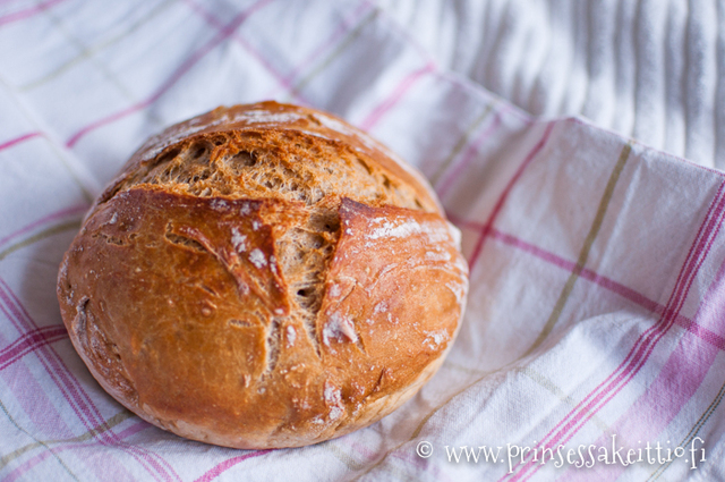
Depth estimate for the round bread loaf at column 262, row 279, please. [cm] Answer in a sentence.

Seen from the camera, the round bread loaf at column 262, row 279 lies at a depth of 30.6 cm.

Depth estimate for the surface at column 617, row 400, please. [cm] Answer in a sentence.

Seen from the camera, the surface at column 617, row 400 lies at a depth of 35.0 cm.

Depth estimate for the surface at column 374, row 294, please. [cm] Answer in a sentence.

Seen from the camera, the surface at column 374, row 294 lies at a depth of 31.9 cm.

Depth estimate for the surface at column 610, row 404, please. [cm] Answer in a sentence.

Seen from the camera, the surface at column 610, row 404 lies at a depth of 34.8 cm.

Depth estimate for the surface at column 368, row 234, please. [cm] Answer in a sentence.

Seen from the camera, the surface at column 368, row 234 lies at a depth of 32.5 cm.

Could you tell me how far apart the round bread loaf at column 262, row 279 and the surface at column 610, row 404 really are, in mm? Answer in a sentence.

The distance from the round bread loaf at column 262, row 279 to the surface at column 610, row 404 is 188 mm.

